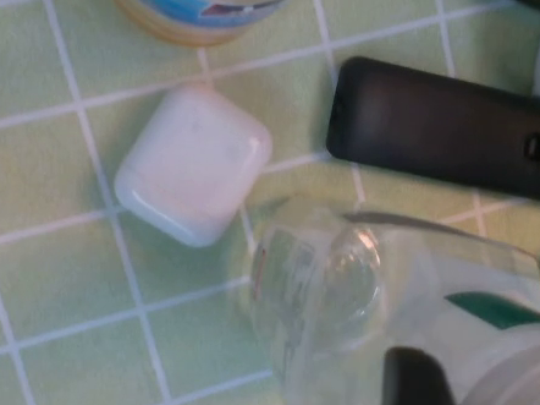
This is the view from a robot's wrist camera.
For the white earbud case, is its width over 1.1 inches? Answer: Yes
